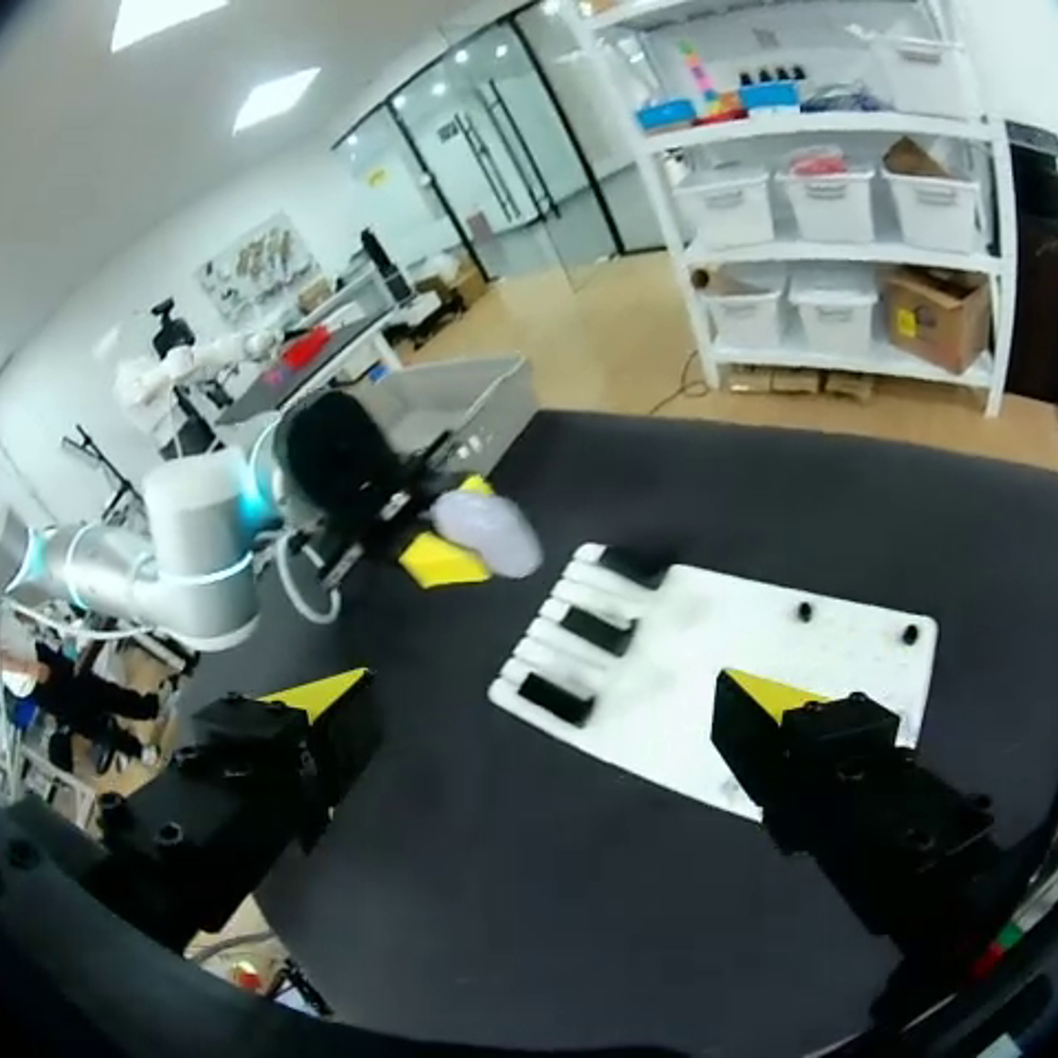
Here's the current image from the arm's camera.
the held case distance from lens (inches):
8.5
the board distance from lens (inches):
10.7
max dimension of the held case (inches):
2.3
true width of the held case (inches):
1.2
